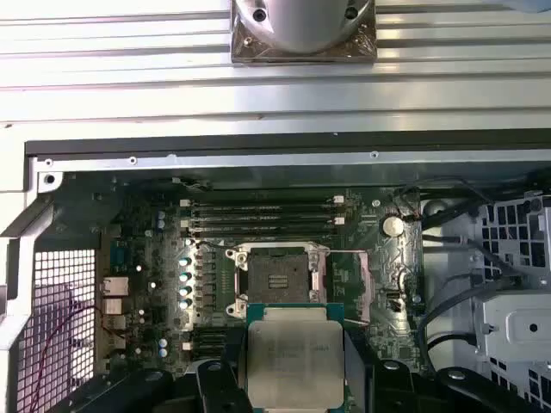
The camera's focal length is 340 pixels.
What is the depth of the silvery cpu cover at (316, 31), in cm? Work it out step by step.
True size ≈ 15.3 cm
Opposite edges: (232, 31), (374, 31)
Apparent size = 374 - 232 = 142 px
Distance = focal length * true size / apparent size = 340 * 15.3 / 142 = 36.6 cm
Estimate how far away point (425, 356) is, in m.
0.321
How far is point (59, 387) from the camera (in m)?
0.253
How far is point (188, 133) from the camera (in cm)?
37.3
